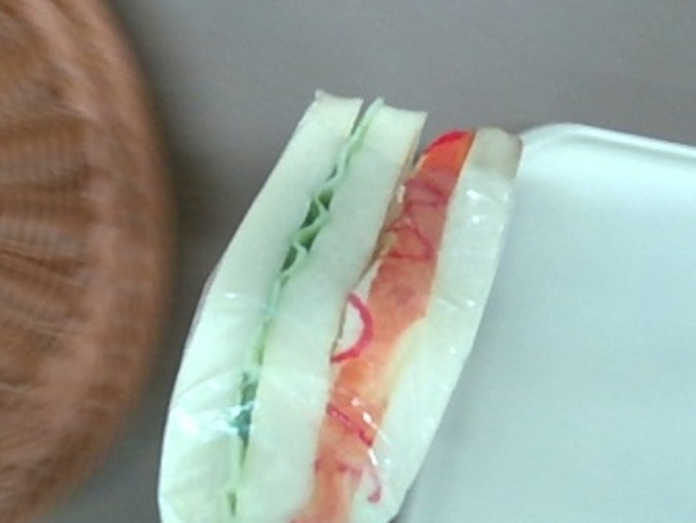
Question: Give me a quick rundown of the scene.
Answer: A wrapped sandwich with white bread sits in the middle, with green and red-orange fillings showing. There's a round woven item on the left and a pale tray or plate on the right, all over a grey surface. The image is a bit blurry.

Question: Work out which of the spot at (521, 199) and the spot at (341, 443) is closer to the camera.
Answer: It looks like the spot at (341, 443) is nearer.

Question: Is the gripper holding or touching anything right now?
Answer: Can't tell, no gripper fingers are visible in this view.

Question: The sandwich near (331, 387) closer than 7 centimeters to the lens?
Answer: no

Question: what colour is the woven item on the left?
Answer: It's brown, with a slightly orange tint.

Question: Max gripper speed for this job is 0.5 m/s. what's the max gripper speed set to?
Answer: It's set to 0.5 m/s.

Question: In this picture, how far from the camera is the spot at (568, 451)? I need it in cm.
Answer: About 33.0 centimeters from the camera.

